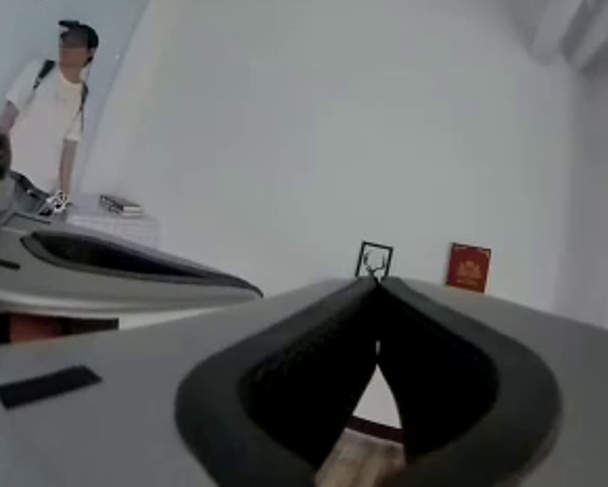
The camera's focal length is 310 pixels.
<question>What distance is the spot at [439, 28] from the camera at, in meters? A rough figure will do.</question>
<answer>1.26 meters</answer>
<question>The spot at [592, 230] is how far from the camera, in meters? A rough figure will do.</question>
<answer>1.05 meters</answer>
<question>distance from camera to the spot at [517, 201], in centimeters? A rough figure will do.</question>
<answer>119 centimeters</answer>
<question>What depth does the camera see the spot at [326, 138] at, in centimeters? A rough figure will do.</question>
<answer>157 centimeters</answer>
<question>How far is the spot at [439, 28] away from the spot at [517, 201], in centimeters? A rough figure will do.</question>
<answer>99 centimeters</answer>
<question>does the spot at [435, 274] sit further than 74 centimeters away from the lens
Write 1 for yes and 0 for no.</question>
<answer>1</answer>
